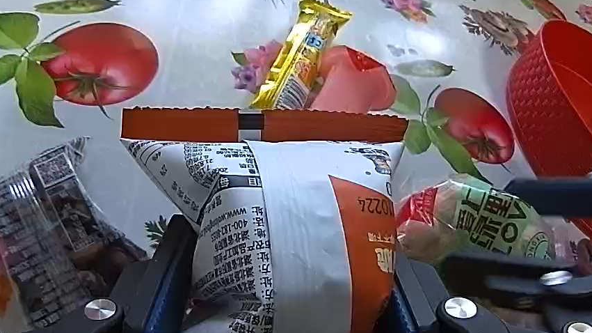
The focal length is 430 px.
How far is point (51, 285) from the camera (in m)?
0.129
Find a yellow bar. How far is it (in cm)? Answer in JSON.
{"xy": [306, 55], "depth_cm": 23.8}
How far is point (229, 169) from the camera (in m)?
0.092
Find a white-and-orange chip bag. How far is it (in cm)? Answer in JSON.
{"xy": [271, 201], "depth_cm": 8.6}
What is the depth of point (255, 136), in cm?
12.4
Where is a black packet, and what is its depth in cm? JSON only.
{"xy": [42, 229], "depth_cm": 13.4}
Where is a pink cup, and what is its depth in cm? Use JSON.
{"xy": [355, 83], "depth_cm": 21.6}
